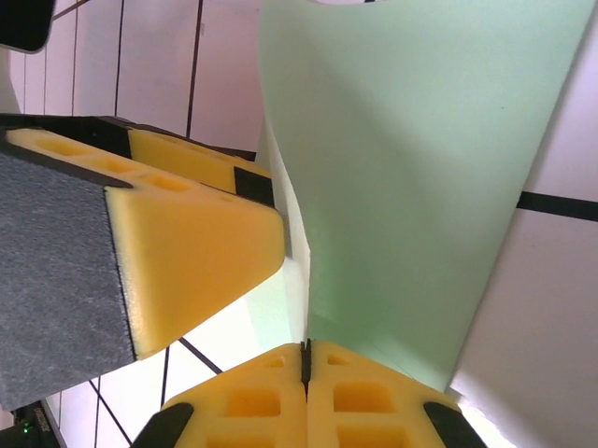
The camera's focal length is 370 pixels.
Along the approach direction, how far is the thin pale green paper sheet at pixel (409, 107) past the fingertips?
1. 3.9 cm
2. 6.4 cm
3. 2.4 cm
1. 3.9 cm
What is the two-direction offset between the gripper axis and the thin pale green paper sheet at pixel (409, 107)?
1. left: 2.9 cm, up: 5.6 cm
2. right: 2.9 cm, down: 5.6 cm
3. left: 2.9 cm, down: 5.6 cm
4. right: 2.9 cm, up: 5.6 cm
4. right: 2.9 cm, up: 5.6 cm
